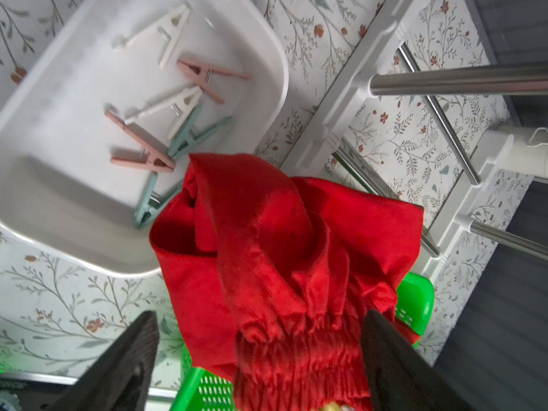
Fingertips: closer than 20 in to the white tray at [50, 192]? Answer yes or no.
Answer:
Yes.
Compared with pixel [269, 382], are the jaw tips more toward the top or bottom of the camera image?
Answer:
Top.
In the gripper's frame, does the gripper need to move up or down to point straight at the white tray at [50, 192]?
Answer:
Down.
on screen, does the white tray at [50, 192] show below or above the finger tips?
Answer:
Above.
